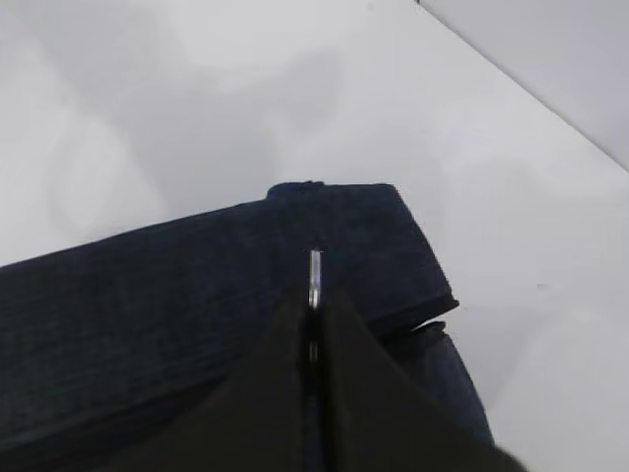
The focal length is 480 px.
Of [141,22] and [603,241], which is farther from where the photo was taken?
[141,22]

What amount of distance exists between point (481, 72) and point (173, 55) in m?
0.278

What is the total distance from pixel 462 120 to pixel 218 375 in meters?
0.324

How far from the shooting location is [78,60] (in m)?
0.454

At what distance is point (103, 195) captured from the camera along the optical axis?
39.0 cm

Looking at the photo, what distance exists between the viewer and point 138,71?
44.6cm

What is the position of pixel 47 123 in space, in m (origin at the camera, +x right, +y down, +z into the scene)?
(-0.231, -0.098, 0.421)

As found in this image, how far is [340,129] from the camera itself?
402 millimetres

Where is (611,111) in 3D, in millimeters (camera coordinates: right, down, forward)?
(219, -92, 358)

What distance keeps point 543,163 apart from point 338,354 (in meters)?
0.344

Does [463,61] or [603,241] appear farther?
[463,61]

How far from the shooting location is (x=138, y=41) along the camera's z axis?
0.460 metres

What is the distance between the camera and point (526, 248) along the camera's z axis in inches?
13.85

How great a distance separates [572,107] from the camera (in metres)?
0.378

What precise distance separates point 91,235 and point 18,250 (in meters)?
0.055

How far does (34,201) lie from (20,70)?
14.7 centimetres

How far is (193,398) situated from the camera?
0.460 feet

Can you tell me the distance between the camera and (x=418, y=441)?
0.204ft

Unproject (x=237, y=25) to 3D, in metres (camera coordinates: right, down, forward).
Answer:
(-0.073, -0.199, 0.455)

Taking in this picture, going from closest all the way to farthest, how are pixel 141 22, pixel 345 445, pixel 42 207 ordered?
pixel 345 445 < pixel 42 207 < pixel 141 22

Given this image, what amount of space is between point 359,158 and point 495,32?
15.3 cm

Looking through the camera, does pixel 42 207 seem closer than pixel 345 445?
No

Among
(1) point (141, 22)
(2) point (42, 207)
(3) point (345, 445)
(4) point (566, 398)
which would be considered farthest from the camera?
(1) point (141, 22)
